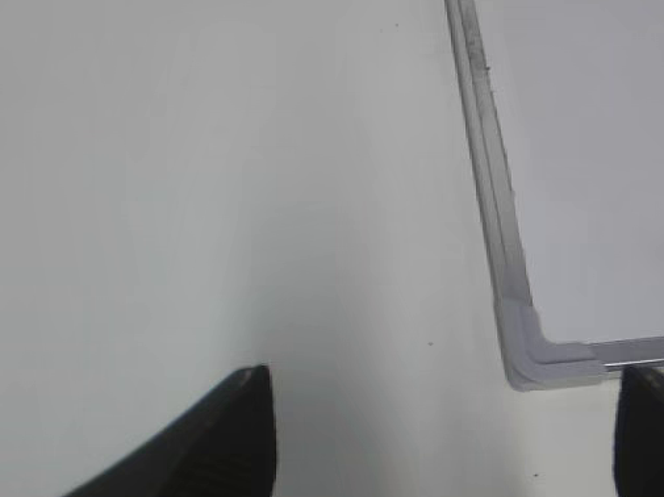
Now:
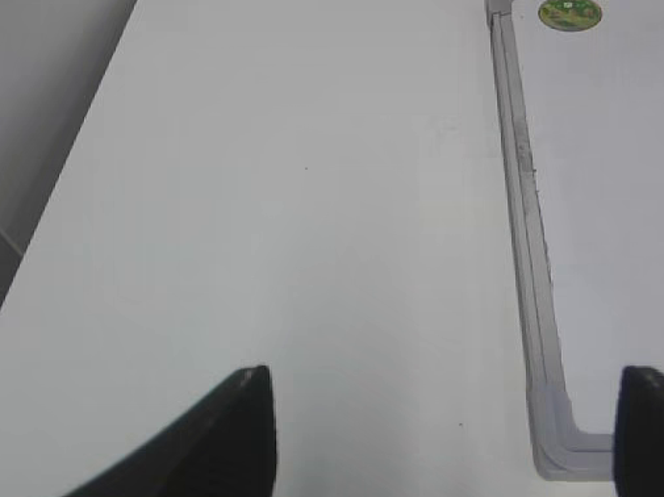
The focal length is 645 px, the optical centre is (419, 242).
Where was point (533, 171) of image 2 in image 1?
[486, 69]
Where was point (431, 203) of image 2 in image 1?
[381, 112]
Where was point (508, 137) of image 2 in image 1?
[458, 31]
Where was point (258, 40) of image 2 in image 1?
out of view
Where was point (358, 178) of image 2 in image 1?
[299, 90]
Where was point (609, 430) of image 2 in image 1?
[577, 338]
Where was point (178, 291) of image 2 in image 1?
[118, 232]
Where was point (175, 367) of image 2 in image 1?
[127, 314]
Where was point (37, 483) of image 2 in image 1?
[1, 447]
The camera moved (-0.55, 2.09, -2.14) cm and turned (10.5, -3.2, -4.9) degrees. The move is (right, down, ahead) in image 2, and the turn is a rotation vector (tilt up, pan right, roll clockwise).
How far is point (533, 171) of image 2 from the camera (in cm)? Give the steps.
In image 1: (486, 69)
Lens distortion: small
Corrected for the turn = (486, 69) rotated by (-10.5, 3.2, 4.9) degrees = (529, 198)
Shift in y = 198 - 171 = 27 px
Pixels from centre = 198 - 242 = -44 px
Depth = (focal length · move down - pixels from centre · move ahead) / shift = (645 · 2.09 - (-44) · (-2.14)) / 27 = (1348.05 - 94.16) / 27 = 1253.89 / 27 = 46.4 cm
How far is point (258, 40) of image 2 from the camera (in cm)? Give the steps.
In image 1: out of view, so can't triangulate
Estimated depth ≈ 60.0 cm
